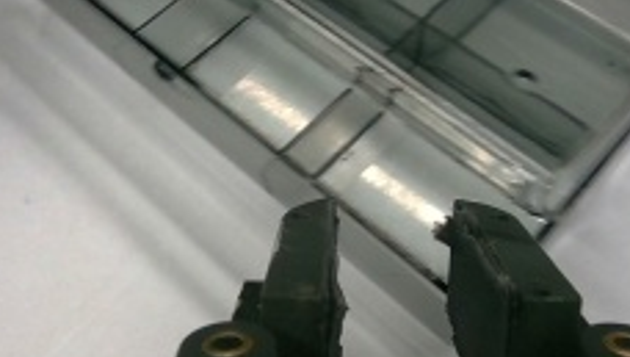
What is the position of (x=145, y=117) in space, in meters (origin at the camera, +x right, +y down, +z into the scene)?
(-0.052, -0.019, 0.190)

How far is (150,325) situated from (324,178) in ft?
0.202

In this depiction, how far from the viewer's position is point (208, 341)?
7.2 centimetres

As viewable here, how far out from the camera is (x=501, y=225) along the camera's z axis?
0.097 m

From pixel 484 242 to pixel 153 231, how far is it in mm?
107

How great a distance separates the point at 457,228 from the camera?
0.096 m

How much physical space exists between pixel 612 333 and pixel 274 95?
134mm

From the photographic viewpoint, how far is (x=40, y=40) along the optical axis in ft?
0.691

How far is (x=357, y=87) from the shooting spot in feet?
0.606

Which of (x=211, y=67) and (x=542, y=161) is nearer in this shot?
(x=542, y=161)

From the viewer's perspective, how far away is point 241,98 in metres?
0.188

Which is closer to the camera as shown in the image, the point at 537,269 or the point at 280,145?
the point at 537,269

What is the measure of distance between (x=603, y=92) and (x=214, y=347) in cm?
15.3

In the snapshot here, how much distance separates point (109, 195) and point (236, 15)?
0.241 ft

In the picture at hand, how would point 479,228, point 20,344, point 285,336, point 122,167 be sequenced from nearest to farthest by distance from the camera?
point 285,336 → point 479,228 → point 20,344 → point 122,167

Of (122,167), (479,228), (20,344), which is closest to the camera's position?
(479,228)

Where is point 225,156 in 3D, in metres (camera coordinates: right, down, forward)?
(-0.026, -0.006, 0.175)

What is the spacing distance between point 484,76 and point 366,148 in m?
0.045

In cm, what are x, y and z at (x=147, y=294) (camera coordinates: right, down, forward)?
(-4.4, 3.1, 16.1)

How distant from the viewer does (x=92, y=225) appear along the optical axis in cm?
17.3

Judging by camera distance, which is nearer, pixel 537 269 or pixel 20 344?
pixel 537 269

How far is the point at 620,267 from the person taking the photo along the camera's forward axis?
0.501 ft

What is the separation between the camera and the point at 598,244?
0.513 ft
